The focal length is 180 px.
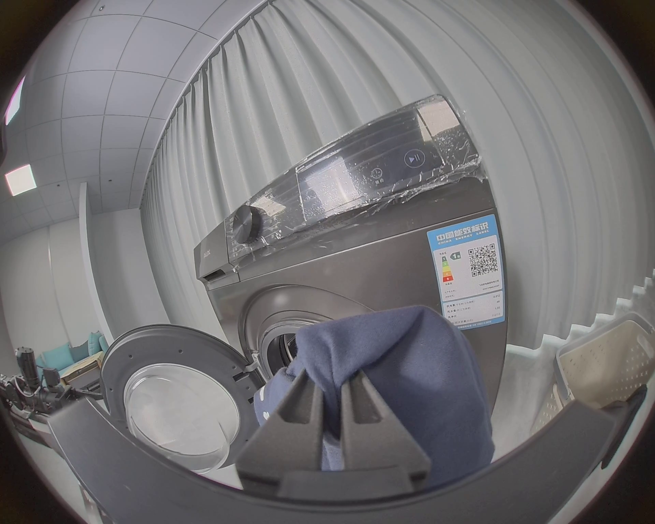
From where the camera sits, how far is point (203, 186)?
3.708 ft

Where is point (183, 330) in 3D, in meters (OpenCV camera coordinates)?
(-0.324, 0.154, 0.311)

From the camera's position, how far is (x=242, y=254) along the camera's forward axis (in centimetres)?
27.0

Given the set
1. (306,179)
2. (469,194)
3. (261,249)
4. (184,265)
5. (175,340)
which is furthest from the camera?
(184,265)

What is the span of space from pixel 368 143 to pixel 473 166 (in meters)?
0.100

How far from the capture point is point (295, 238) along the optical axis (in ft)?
0.708

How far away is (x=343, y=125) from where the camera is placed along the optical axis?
62.6cm

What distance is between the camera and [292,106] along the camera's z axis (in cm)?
70.9

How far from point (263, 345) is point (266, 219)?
0.856 ft

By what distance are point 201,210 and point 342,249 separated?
4.753 feet

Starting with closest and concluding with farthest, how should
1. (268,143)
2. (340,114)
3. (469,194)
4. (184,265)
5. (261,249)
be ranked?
(469,194), (261,249), (340,114), (268,143), (184,265)

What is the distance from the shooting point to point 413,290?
0.168m

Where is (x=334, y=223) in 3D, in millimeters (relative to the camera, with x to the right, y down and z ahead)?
(6, -41, 189)

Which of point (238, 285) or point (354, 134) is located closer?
point (354, 134)

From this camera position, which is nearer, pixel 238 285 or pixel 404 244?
pixel 404 244

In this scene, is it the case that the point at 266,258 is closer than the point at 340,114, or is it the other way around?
the point at 266,258

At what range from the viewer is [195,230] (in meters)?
1.296

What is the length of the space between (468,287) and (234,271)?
1.136ft

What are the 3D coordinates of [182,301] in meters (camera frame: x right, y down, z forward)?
(-1.971, 0.532, 1.942)

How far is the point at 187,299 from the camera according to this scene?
70.55 inches

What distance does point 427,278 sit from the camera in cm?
15.9

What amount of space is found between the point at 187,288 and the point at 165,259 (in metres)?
0.870

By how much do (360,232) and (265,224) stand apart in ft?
0.442
